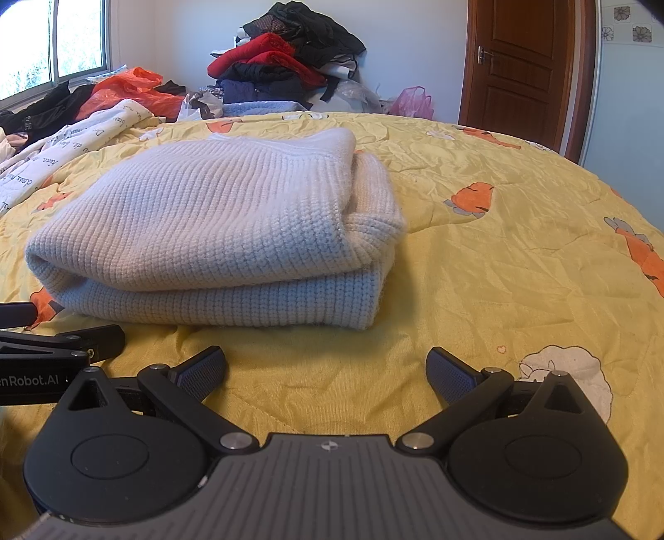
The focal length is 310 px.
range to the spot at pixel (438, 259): 21 centimetres
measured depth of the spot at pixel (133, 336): 15 centimetres
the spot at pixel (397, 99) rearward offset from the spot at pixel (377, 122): 123 centimetres
